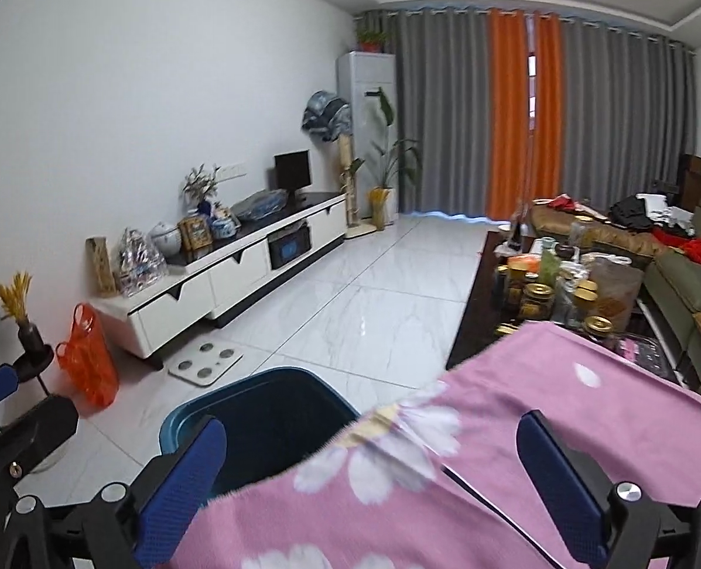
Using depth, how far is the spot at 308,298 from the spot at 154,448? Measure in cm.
125.0 centimeters
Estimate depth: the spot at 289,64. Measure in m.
2.510 meters
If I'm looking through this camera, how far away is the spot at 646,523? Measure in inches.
1.6 inches
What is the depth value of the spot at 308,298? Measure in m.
2.110 meters
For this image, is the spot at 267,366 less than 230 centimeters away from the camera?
Yes
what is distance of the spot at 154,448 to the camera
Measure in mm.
1059 millimeters
